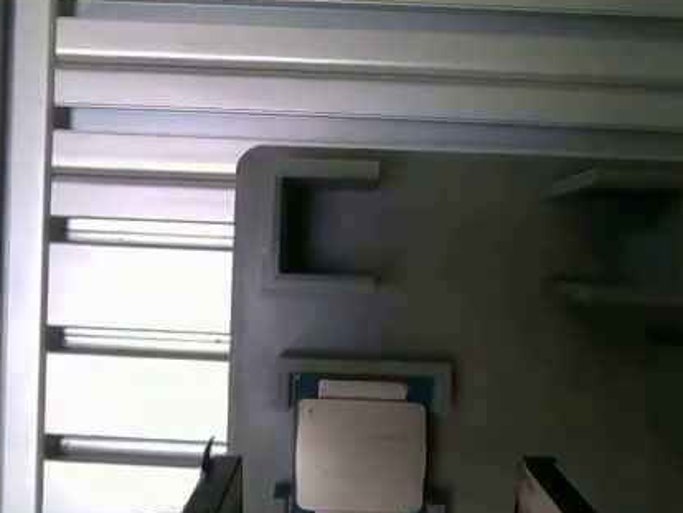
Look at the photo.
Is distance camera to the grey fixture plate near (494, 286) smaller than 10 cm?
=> no
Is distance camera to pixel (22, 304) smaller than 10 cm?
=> no
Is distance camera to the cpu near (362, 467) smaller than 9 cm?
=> no
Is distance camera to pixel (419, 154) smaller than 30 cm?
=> yes
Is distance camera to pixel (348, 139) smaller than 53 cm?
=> yes
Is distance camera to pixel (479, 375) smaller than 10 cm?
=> no
